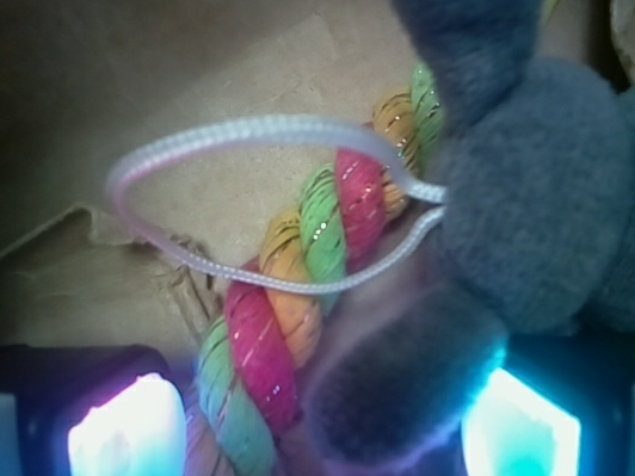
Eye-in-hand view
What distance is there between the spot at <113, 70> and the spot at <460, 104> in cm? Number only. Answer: 7.1
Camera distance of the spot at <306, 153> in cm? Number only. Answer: 8.0
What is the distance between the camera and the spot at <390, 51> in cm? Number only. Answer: 8.3
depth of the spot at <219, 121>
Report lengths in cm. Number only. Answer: 8.2
